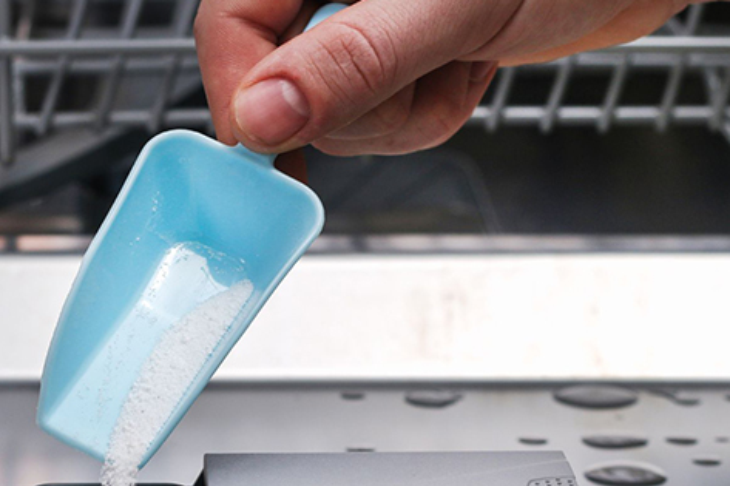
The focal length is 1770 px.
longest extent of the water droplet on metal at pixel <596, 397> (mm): 26
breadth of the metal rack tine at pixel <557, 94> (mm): 4
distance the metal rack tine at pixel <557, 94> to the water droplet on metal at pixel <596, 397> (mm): 124
